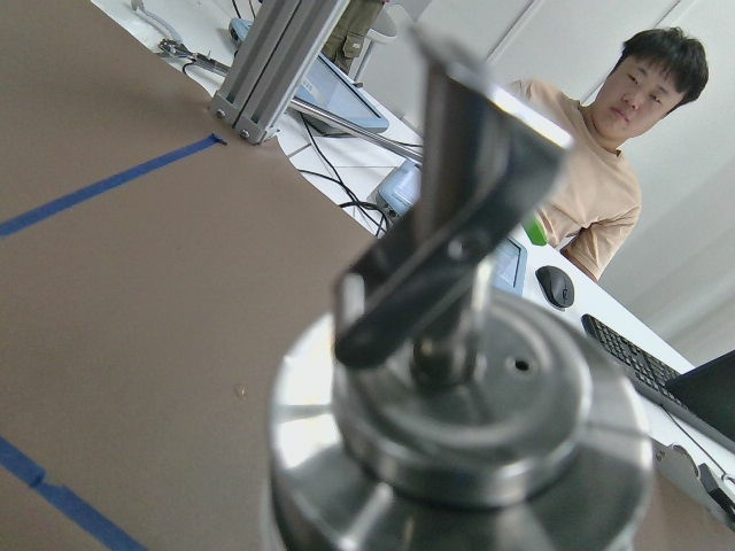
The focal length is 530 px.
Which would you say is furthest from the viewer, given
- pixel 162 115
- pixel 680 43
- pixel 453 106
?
pixel 680 43

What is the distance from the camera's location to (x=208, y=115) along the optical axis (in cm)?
55.4

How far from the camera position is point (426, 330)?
4.94 inches

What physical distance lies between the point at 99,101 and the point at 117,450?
1.076 ft

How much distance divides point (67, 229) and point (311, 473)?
31.5 cm

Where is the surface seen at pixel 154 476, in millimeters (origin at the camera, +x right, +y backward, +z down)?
(-116, -287, 110)

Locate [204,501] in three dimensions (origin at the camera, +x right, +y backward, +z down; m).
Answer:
(-0.091, -0.294, 0.126)

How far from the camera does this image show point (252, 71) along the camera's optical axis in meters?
0.524

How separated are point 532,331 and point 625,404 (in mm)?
29

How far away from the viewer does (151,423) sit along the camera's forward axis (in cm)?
30.5

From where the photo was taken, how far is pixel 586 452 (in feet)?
0.406

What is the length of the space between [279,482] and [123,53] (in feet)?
1.815

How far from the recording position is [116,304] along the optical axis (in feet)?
1.129

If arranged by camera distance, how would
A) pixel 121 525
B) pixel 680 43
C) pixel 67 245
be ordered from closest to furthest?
pixel 121 525 < pixel 67 245 < pixel 680 43

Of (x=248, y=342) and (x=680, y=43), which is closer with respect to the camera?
(x=248, y=342)

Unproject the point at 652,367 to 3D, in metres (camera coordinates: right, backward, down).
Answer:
(0.565, -1.056, 0.188)

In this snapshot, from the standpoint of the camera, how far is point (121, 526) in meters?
0.262

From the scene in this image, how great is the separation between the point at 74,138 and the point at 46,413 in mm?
243

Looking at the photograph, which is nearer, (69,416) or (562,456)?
(562,456)

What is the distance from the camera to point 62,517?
250 millimetres

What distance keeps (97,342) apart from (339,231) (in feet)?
0.947

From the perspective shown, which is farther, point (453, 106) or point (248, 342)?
point (248, 342)

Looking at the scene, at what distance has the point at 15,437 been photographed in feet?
0.854
